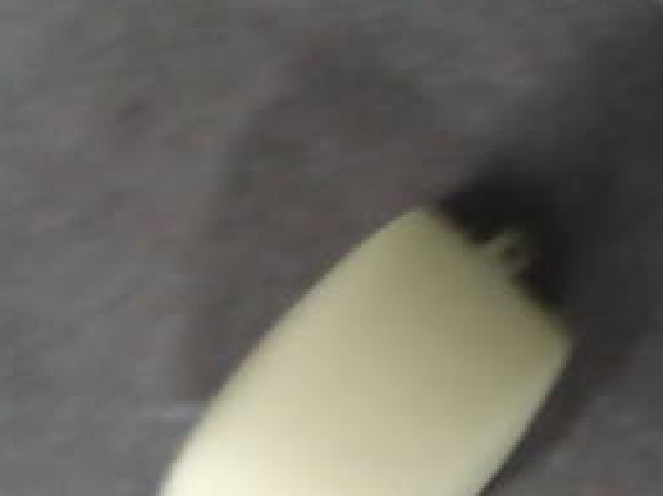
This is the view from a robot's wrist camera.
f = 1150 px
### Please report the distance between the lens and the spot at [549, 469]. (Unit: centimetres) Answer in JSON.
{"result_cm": 18.5}

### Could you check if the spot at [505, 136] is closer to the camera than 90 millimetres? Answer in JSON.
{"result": false}

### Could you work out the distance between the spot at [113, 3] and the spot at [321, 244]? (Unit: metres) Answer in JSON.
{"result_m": 0.056}

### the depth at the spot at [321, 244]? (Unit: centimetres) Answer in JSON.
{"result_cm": 19.3}

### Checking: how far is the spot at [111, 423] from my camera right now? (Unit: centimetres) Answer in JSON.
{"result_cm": 21.0}

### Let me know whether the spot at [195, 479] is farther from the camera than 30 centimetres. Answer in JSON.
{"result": false}

